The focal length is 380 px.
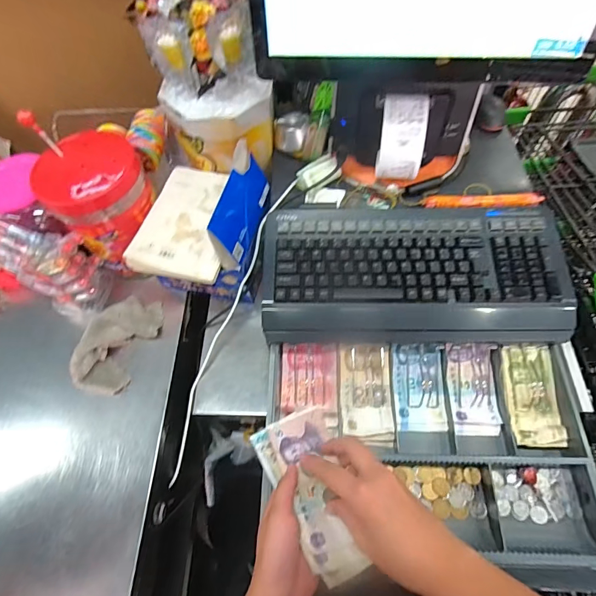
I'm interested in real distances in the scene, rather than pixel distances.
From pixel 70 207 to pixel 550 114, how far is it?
1.403 m

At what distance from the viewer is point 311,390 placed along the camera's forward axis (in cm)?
52.2

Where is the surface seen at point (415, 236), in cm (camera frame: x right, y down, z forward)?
(16.2, -8.5, 51.9)

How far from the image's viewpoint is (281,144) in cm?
62.7

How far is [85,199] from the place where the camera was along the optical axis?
55.2cm

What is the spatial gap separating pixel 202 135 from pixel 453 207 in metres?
0.387

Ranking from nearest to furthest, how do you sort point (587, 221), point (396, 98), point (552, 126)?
point (396, 98) < point (587, 221) < point (552, 126)

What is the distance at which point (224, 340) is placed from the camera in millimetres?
620

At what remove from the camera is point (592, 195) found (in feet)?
2.368

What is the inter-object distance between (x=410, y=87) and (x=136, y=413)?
1.979 feet

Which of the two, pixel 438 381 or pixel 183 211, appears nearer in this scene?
pixel 438 381

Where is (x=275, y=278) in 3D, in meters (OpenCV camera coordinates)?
(-0.031, -0.027, 0.511)

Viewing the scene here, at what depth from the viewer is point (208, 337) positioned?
0.619m

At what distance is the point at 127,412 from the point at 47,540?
0.586 ft

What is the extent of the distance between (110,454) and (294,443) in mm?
302

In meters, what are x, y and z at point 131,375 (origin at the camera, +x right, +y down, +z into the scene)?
(-0.265, 0.123, 0.598)

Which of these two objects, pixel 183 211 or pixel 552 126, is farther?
pixel 552 126

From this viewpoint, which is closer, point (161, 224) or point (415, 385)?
point (415, 385)

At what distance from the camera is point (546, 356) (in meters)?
0.499

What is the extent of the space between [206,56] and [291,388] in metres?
0.445

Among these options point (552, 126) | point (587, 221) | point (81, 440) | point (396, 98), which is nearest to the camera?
point (396, 98)

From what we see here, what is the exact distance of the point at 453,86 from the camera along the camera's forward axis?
19.12 inches

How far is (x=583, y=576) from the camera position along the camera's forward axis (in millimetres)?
380
